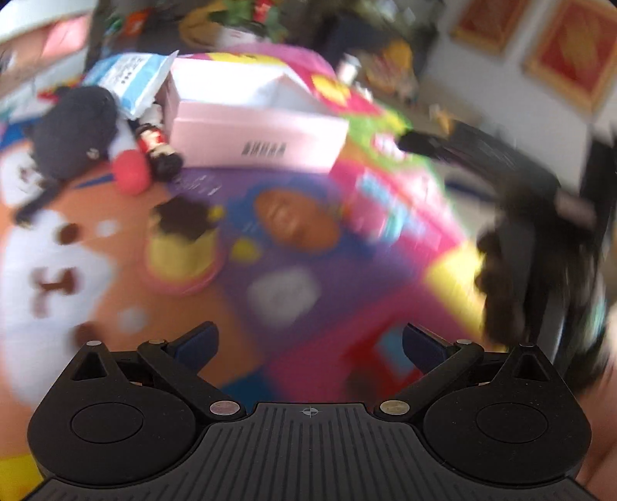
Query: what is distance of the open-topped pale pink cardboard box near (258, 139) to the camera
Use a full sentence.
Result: Along the camera's viewing axis, the open-topped pale pink cardboard box near (258, 139) is 0.251 meters out.
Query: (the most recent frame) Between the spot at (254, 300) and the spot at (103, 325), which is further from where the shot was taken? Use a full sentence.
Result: As for the spot at (103, 325) and the spot at (254, 300), the farther away is the spot at (254, 300).
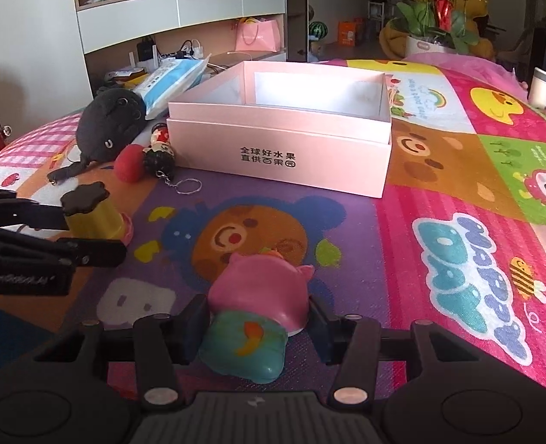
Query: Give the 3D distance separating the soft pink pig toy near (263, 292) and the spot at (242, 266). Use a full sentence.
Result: The soft pink pig toy near (263, 292) and the spot at (242, 266) are 0.016 meters apart.
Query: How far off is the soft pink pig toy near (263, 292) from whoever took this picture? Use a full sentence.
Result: The depth at the soft pink pig toy near (263, 292) is 0.122 meters.
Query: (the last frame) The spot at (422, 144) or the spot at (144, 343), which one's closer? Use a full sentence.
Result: The nearer to the camera, of the spot at (144, 343) and the spot at (422, 144), is the spot at (144, 343).
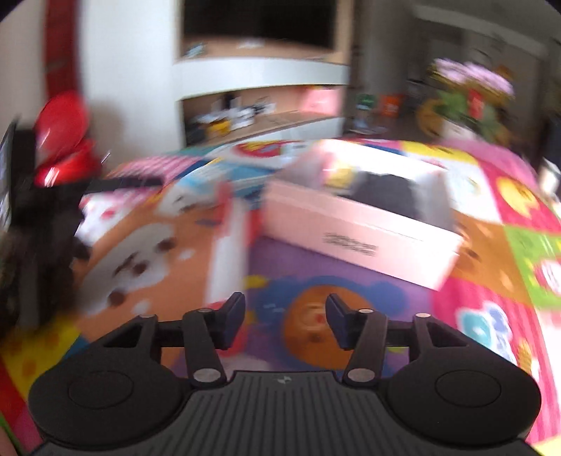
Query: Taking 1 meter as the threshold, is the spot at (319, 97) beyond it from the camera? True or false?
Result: true
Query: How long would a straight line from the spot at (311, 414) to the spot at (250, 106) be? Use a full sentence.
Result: The spot at (311, 414) and the spot at (250, 106) are 2.053 meters apart.
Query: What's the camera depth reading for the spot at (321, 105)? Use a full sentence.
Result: The spot at (321, 105) has a depth from the camera of 2.114 meters.
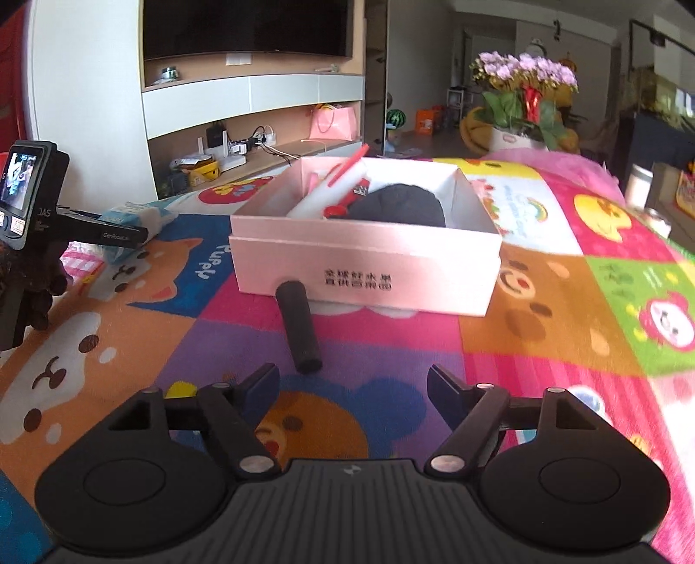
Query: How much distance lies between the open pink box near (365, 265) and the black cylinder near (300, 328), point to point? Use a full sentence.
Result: The direct distance between the open pink box near (365, 265) and the black cylinder near (300, 328) works out to 0.063 meters.
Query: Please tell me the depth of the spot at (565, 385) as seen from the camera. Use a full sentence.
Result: From the lens, the spot at (565, 385) is about 0.183 meters away.
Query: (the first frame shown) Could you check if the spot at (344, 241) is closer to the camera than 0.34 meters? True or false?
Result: true
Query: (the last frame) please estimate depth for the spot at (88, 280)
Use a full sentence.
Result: The depth at the spot at (88, 280) is 0.275 meters.
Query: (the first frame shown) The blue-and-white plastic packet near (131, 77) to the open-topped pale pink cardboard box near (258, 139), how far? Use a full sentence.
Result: The real-world distance between the blue-and-white plastic packet near (131, 77) and the open-topped pale pink cardboard box near (258, 139) is approximately 0.135 meters.
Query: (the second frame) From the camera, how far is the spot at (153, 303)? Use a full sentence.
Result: The range from the camera to the spot at (153, 303) is 0.184 meters.
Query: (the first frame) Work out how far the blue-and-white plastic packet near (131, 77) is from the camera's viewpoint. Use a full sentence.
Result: Relative to the camera, the blue-and-white plastic packet near (131, 77) sits at a depth of 0.176 meters.
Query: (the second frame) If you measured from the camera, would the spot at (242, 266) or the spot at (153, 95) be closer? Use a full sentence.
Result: For the spot at (242, 266) versus the spot at (153, 95), closer to the camera is the spot at (242, 266).
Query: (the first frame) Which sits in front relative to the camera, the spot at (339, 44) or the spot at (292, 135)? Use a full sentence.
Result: Measured from the camera, the closer of the spot at (339, 44) and the spot at (292, 135) is the spot at (292, 135).
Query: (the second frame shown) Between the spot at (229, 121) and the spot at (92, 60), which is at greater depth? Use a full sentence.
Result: Between the spot at (229, 121) and the spot at (92, 60), the greater distance from the camera belongs to the spot at (92, 60).
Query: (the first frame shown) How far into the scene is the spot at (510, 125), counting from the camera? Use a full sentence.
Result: In camera coordinates, the spot at (510, 125) has a depth of 1.499 meters.
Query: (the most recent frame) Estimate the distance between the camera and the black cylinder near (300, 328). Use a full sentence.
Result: Relative to the camera, the black cylinder near (300, 328) sits at a depth of 0.205 meters.
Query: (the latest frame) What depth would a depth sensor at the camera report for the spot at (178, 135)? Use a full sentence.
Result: The distance from the camera to the spot at (178, 135) is 1.295 meters.
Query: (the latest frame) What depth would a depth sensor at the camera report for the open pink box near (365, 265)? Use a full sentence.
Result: The open pink box near (365, 265) has a depth from the camera of 0.225 meters.
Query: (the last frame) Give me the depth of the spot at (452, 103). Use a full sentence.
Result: From the lens, the spot at (452, 103) is about 4.504 meters away.
